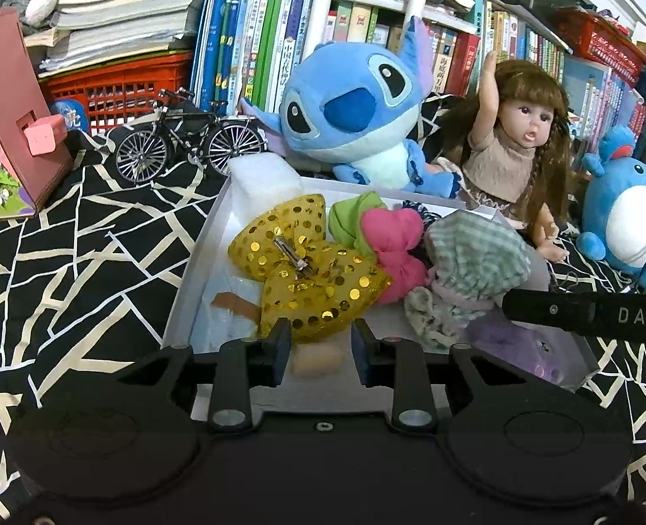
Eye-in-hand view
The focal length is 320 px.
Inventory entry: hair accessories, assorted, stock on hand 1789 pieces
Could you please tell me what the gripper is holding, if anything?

The gripper's jaws are open and it isn't holding anything.

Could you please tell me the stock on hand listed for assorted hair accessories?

1789 pieces

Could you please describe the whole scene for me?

A shallow white box holding a gold sequin bow and several other fabric items sits on a black cloth with a pale line pattern. Around it are blue plush toys, a long-haired doll and a small model bicycle. Rows of books and red baskets stand in the background, and a black gripper is in the foreground.

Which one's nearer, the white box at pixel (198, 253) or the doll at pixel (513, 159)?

The white box.

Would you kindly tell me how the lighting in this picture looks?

Bright and fairly even

